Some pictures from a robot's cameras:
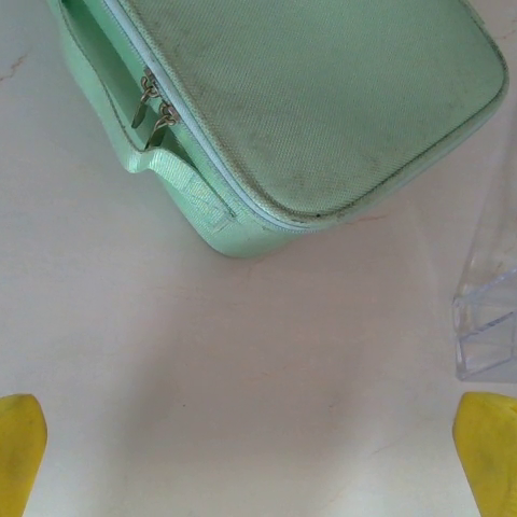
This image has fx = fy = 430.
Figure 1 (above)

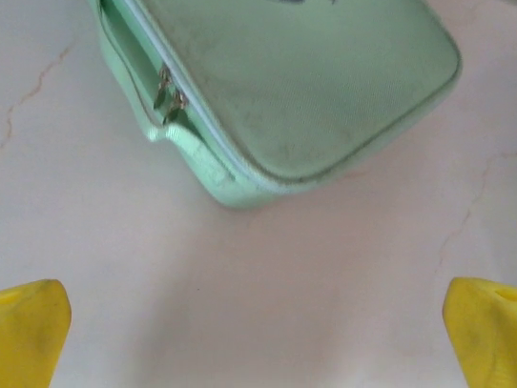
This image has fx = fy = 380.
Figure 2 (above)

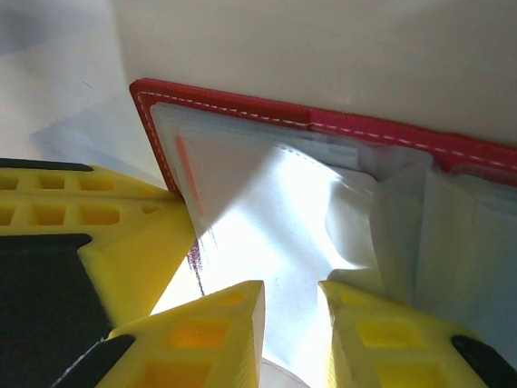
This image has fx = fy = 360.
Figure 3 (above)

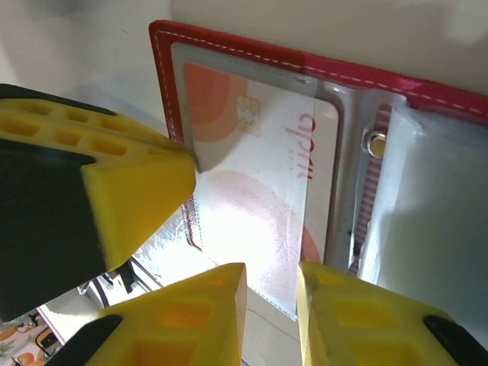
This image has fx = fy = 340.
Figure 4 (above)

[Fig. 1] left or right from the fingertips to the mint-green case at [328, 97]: Right
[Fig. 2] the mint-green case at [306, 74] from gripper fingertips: 17.4 cm
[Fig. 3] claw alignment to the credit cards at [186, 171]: 3.0 cm to the left, 2.7 cm up
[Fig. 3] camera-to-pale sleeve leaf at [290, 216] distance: 8.5 cm
